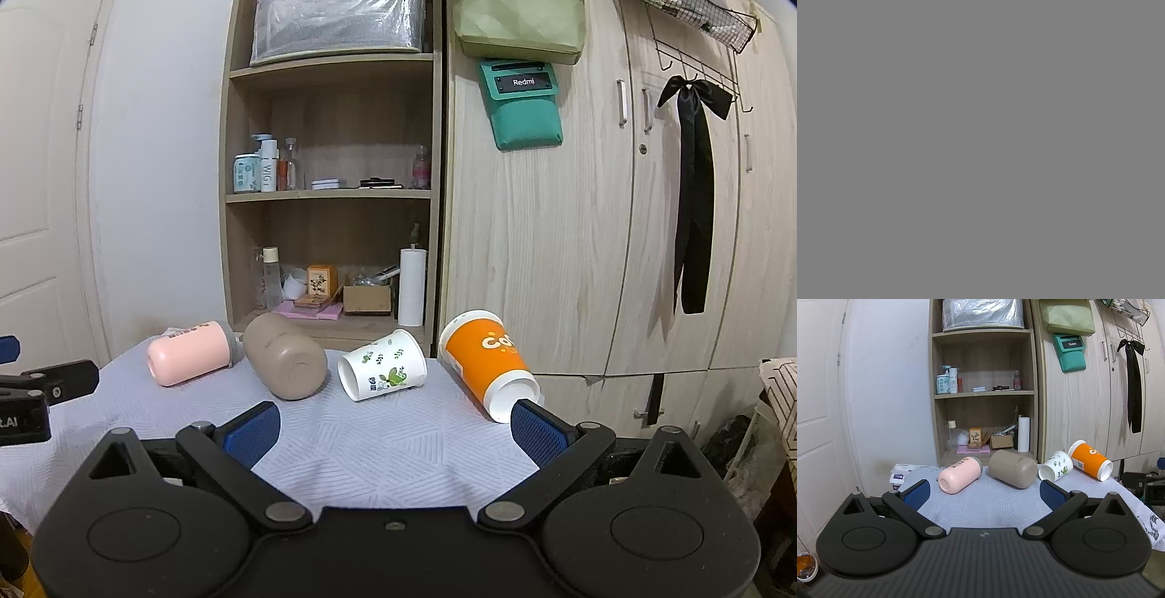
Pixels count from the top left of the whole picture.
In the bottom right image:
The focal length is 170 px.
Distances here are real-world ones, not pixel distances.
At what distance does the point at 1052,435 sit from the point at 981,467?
17.45 inches

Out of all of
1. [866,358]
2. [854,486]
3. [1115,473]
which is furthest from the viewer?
[854,486]

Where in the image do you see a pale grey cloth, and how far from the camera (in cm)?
(991,506), 33.6 cm

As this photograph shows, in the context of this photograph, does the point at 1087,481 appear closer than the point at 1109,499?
No

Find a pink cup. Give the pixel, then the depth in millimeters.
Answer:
(959,474), 382 millimeters

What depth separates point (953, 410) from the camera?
103.1 centimetres

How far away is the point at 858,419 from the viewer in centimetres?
109.8

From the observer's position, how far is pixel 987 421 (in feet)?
3.459

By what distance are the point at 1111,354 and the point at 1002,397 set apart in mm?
705

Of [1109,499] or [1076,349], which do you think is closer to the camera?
[1109,499]

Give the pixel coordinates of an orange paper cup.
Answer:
(1090, 463)

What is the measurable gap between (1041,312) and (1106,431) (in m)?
0.653

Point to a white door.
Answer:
(817, 414)

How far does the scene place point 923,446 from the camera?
46.33 inches

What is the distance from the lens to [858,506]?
73 mm

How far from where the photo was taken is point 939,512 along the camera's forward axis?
316 mm

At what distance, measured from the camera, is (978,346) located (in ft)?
3.036

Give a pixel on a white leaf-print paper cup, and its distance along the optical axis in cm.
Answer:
(1056, 465), 39.5 cm

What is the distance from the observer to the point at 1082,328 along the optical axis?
0.501 meters

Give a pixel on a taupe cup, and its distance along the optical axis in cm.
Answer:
(1012,468), 38.4 cm

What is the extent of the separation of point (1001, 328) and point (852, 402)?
121.7 centimetres

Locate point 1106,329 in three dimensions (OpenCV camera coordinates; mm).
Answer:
(649, -588, 577)

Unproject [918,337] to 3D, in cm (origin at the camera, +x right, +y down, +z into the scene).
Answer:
(-44.6, -71.7, 97.2)
